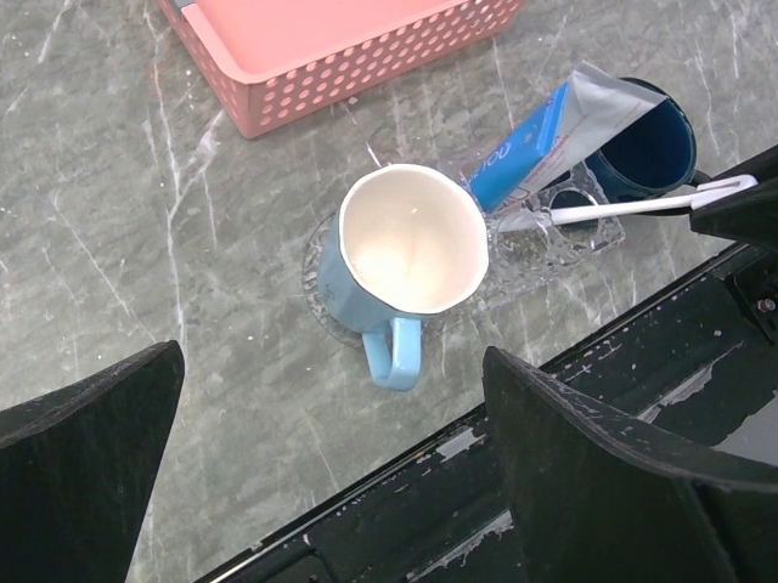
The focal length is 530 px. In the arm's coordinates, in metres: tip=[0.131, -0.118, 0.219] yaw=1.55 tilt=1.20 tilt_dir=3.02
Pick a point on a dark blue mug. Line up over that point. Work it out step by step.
Dark blue mug: at (642, 164)
Spot straight below the gripper: (264, 411)
Error right in the image: about 0.278 m
Error up in the image: about 0.194 m
Image right, in the arm's axes = (cos(yaw), sin(yaw)) = (cos(1.55), sin(1.55)) = (0.021, 1.000)
Image up, in the arm's axes = (-sin(yaw), cos(yaw)) = (-1.000, 0.021)
Move = error right * image right + error up * image up = 0.278 * (0.021, 1.000) + 0.194 * (-1.000, 0.021) = (-0.188, 0.282) m
Target = tip + move = (0.131, -0.118) + (-0.188, 0.282) = (-0.057, 0.164) m
Length of the move = sqrt((-0.188)^2 + 0.282^2) = 0.339 m
Already lined up (within 0.02 m)? 0.339 >= 0.02, so no
